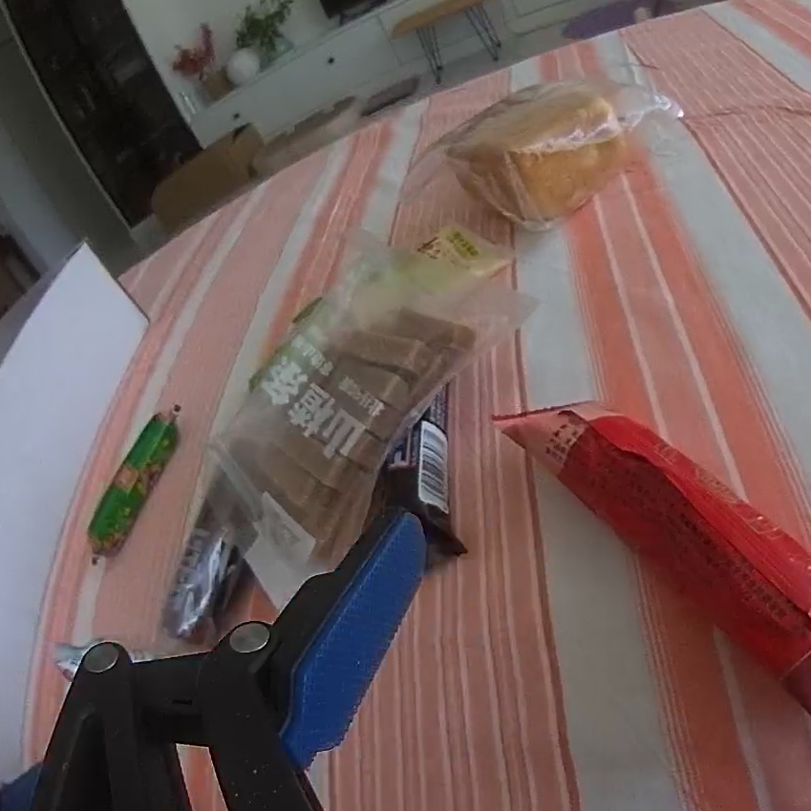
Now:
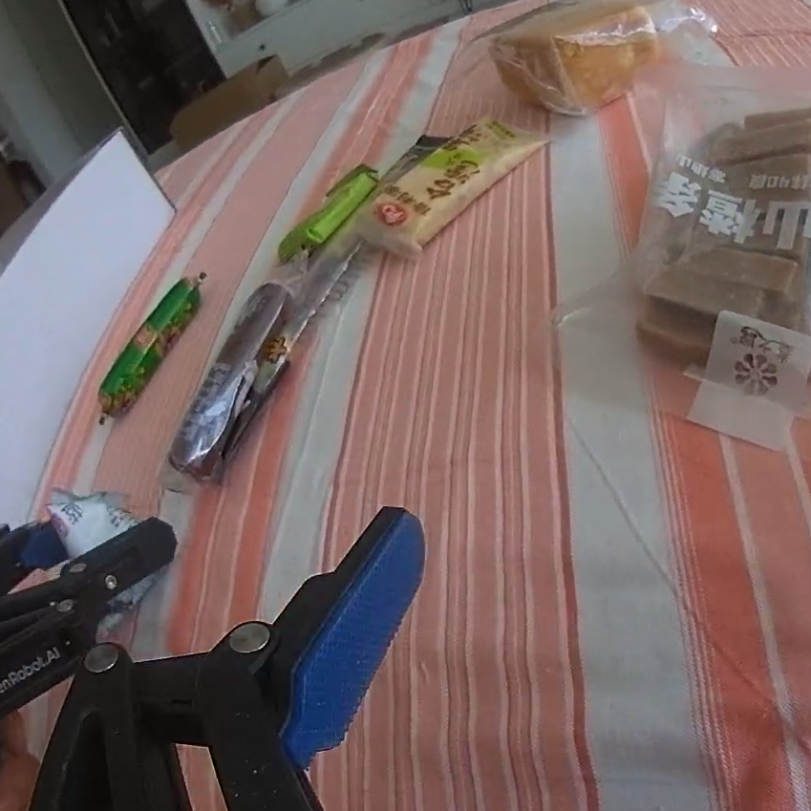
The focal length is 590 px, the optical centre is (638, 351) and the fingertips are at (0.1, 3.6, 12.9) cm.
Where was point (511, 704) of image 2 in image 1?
out of view
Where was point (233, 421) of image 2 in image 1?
[219, 588]
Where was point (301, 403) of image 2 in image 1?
[285, 568]
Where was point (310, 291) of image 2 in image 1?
[283, 439]
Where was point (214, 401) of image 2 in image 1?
[199, 572]
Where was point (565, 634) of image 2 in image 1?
out of view
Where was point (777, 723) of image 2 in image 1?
out of view
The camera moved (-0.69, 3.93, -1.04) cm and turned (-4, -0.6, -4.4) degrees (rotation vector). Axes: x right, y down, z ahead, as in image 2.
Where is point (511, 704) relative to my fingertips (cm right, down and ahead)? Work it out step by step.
Match in image 1: out of view, so can't triangulate
Estimated depth ≈ 12.3 cm
Right of the camera ≈ -3.1 cm
Down from the camera ≈ 8.6 cm
Offset = (right, down, depth) - fingertips = (-3.1, 8.6, 12.3) - (0.1, 3.6, 12.9) = (-3.2, 5.0, -0.6) cm
Would closing now pinch that exact spot? no
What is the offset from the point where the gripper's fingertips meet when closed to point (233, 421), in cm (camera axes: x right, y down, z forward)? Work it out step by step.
Match in image 1: (219, 588)
Lens distortion: too large to triangulate
Estimated depth ≈ 18.8 cm
Right of the camera ≈ -15.7 cm
Down from the camera ≈ 2.7 cm
Offset = (right, down, depth) - fingertips = (-15.7, 2.7, 18.8) - (0.1, 3.6, 12.9) = (-15.8, -0.9, 5.9) cm
Would closing now pinch that exact spot? no
